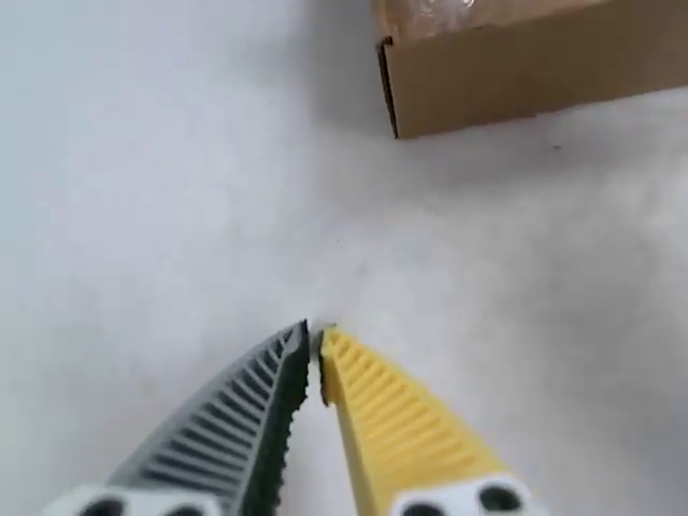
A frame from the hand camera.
Prompt: What's the depth of the spot at x=323, y=22 in this frame in inches? Use a full sentence.
Response: The distance from the camera to the spot at x=323, y=22 is 10.1 inches.

Prompt: how far is it the spot at x=95, y=90 to the spot at x=105, y=366
Measure in inches. Use a full sentence.
Response: Taking depth into account, the spot at x=95, y=90 and the spot at x=105, y=366 are 6.4 inches apart.

Prompt: Are the camera and the spot at x=392, y=129 less than 11 inches apart?
Response: yes

Prompt: What distance separates the spot at x=95, y=90 from the camera in inches? Tell me briefly.
Response: The depth of the spot at x=95, y=90 is 10.7 inches.

Prompt: Can you tell if the spot at x=105, y=366 is more than 6 inches away from the camera?
Response: yes

Prompt: The spot at x=303, y=264: less than 3.4 inches from camera?
Response: no

Prompt: the spot at x=463, y=98 or the spot at x=39, y=296 nearer to camera
Use a full sentence.
Response: Checking the spot at x=463, y=98 against the spot at x=39, y=296, the one with less depth is the spot at x=463, y=98.

Prompt: How far is the spot at x=303, y=264 from the spot at x=323, y=22 in inches? Use a full sentence.
Response: distance from the spot at x=303, y=264 to the spot at x=323, y=22 is roughly 5.6 inches

